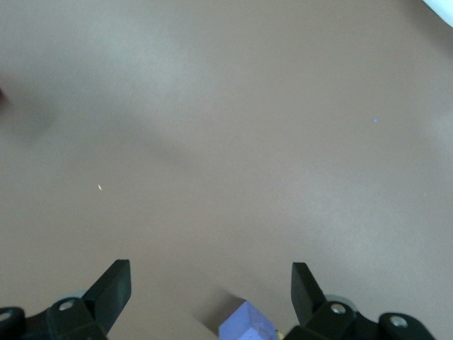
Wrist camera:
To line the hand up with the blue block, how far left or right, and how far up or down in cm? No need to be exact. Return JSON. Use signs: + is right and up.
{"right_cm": 3, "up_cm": -15}
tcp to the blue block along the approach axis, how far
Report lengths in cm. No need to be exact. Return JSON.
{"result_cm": 17}
